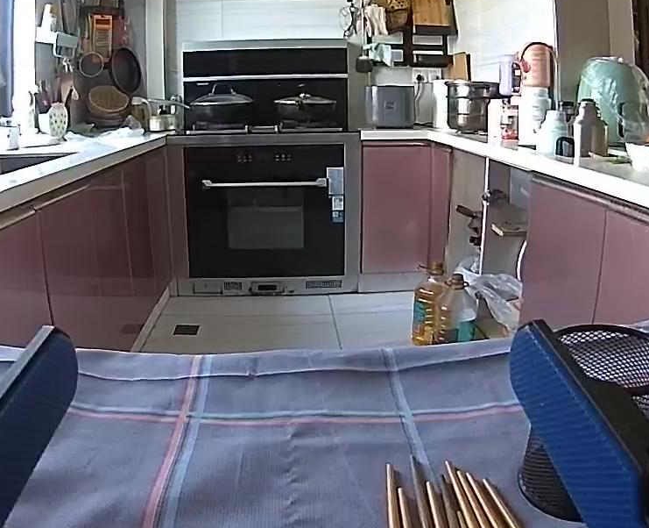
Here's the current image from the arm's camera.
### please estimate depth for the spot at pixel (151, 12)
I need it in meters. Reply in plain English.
2.61 m, roughly.

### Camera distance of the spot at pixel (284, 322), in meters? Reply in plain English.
It's 2.32 m away.

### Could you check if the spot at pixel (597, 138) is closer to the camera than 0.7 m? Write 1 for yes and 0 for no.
0

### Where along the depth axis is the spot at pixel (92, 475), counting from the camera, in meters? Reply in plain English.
Approximately 0.31 m.

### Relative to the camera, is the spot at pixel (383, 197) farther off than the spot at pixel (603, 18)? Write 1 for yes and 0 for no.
1

